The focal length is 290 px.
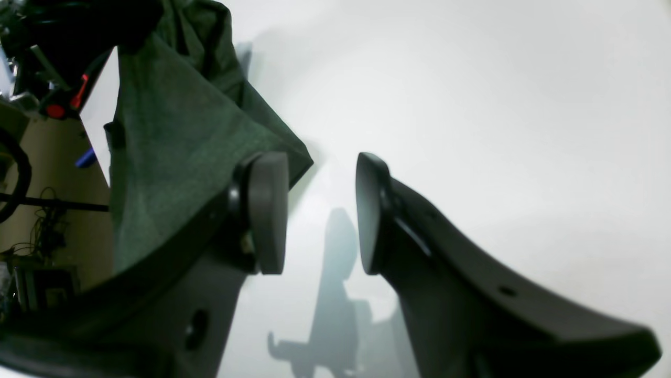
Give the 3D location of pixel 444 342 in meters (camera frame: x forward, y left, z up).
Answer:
(0.065, -0.025, -0.034)

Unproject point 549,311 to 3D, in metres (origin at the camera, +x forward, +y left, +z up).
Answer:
(0.049, -0.037, -0.021)

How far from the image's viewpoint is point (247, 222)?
0.084 metres

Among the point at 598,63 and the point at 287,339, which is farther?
the point at 287,339

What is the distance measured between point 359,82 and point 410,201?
15.6cm

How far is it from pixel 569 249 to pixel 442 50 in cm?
13.8

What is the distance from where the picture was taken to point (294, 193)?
224mm

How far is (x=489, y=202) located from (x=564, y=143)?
4.7cm

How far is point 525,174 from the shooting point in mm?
153

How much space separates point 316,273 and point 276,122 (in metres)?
0.124

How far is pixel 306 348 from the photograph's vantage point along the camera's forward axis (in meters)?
0.196

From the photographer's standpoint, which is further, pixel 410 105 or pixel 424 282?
pixel 410 105

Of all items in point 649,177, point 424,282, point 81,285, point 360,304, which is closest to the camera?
point 424,282

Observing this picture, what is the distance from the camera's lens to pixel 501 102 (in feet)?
0.542

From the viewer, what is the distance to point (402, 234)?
7.7cm

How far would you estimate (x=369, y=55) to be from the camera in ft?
0.705

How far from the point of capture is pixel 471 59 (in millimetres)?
178

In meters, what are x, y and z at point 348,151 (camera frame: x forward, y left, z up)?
(0.209, -0.010, 0.027)

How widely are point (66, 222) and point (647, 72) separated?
295.2 cm

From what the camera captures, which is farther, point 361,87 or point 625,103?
point 361,87

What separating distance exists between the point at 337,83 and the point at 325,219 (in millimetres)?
106

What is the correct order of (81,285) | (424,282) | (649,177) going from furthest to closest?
(81,285), (649,177), (424,282)

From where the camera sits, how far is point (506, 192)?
156 millimetres
